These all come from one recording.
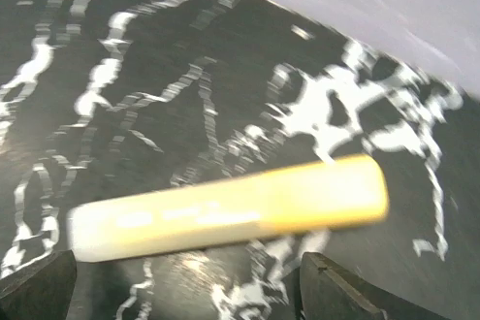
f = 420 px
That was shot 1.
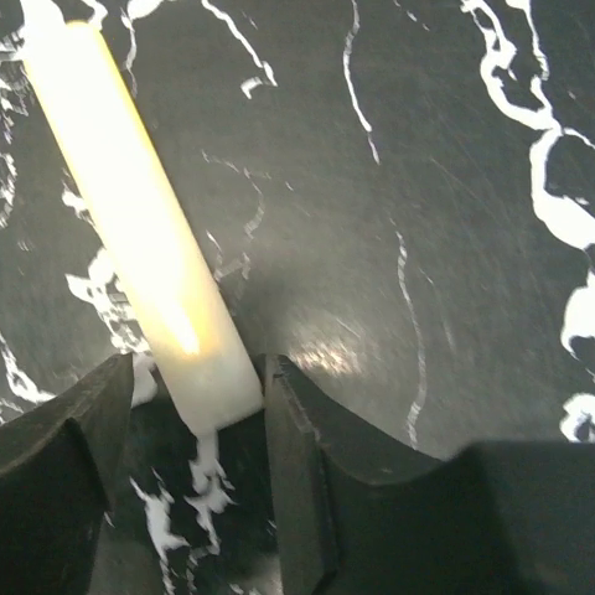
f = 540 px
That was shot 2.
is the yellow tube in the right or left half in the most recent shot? left
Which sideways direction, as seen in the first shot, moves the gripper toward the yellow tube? right
